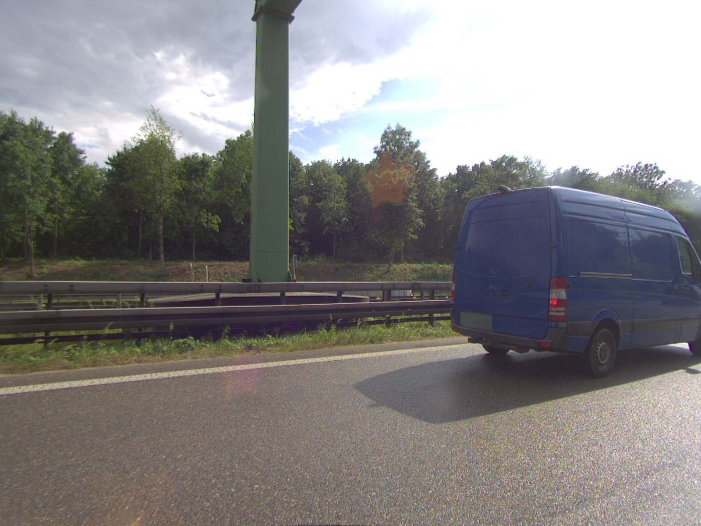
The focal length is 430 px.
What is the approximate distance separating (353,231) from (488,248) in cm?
6249

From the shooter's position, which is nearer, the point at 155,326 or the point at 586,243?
the point at 586,243

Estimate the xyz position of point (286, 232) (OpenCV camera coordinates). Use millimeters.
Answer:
(-1411, -651, 9430)

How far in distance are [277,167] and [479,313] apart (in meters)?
5.35

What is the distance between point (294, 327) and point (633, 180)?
260ft

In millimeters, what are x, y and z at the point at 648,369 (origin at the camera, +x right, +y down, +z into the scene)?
(4413, 1525, 6572)

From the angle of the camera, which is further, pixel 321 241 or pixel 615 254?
pixel 321 241

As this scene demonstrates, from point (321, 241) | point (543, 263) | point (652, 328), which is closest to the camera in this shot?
point (543, 263)

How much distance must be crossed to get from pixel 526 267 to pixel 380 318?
4.71 metres

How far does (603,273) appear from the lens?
20.9 ft

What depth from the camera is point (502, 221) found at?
233 inches

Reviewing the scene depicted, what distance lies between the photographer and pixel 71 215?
56.9 metres

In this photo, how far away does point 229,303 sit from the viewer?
27.0ft

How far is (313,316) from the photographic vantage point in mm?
8585

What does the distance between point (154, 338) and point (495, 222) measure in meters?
5.75

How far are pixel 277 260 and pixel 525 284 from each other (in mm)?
5328

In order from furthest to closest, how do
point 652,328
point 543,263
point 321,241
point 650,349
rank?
point 321,241
point 650,349
point 652,328
point 543,263

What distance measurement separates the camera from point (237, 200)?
43.1 meters

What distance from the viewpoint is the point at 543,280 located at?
561 centimetres

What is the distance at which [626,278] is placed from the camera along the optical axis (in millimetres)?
6729

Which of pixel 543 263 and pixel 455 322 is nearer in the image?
pixel 543 263

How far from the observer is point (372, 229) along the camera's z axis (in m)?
49.3

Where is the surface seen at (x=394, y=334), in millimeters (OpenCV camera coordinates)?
(910, 1436, 9040)
